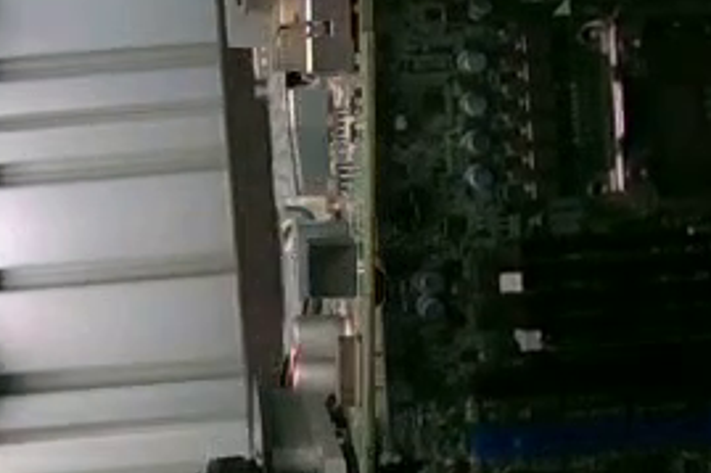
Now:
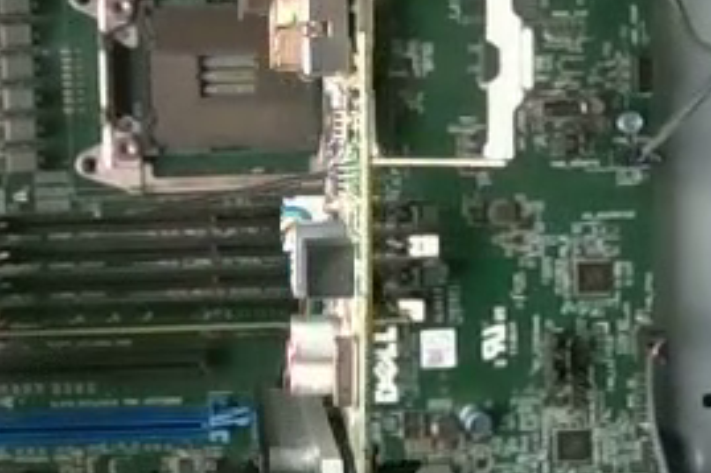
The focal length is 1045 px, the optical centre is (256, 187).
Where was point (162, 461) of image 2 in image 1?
[669, 463]
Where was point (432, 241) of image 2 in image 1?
out of view
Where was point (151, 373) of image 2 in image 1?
[657, 382]
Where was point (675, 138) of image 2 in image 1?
out of view
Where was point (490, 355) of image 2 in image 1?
out of view
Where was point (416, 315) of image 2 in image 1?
out of view
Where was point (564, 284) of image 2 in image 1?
out of view
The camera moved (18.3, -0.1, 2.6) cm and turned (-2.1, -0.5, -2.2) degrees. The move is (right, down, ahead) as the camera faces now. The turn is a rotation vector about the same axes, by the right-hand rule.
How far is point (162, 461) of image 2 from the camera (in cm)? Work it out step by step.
In image 1: (669, 463)
Lens distortion: small
Corrected for the turn = (669, 463) rotated by (2.1, 0.5, 2.2) degrees = (666, 439)
Disparity in x = 666 - 162 = 504 px
Pixels from centre = 666 - 256 = 410 px
Depth = (focal length · move right - pixels from centre · move ahead) / disparity = (1045 · 18.3 - 410 · 2.6) / 504 = (19123.5 - 1066) / 504 = 18057.5 / 504 = 35.8 cm
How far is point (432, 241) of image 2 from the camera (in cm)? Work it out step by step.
In image 1: out of view, so can't triangulate
Depth by eye ≈ 33.4 cm
